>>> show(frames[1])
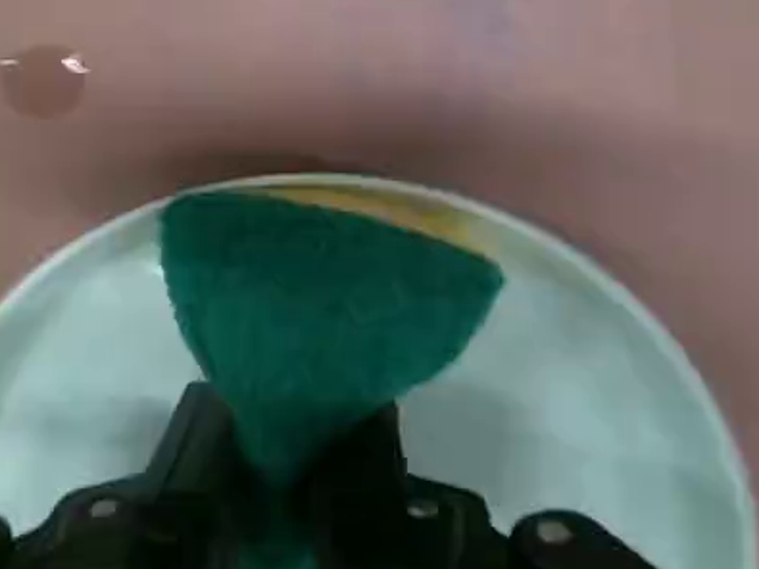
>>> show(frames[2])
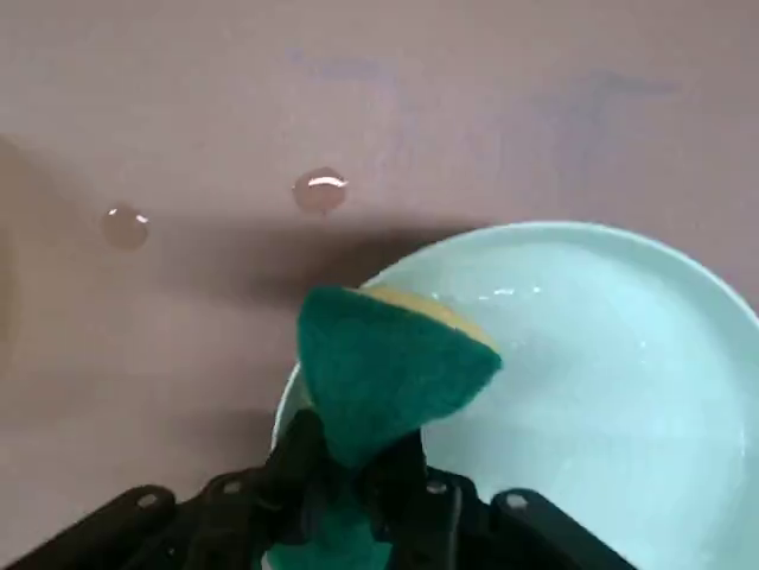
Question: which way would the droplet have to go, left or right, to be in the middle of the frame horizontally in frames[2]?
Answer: Right.

